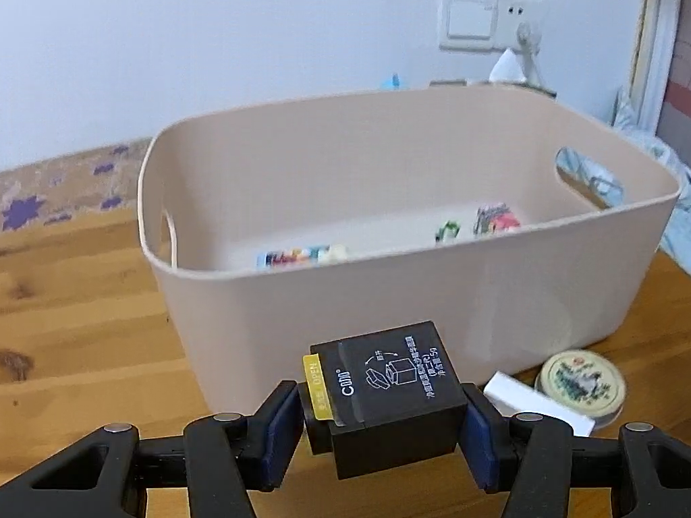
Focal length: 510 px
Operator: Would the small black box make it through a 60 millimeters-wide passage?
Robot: Yes.
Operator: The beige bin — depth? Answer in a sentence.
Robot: The beige bin sits about 187 millimeters away.
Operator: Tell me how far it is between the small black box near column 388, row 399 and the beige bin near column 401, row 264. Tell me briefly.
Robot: Just about 68 millimeters.
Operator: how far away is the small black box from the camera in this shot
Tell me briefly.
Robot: 131 millimeters, roughly.
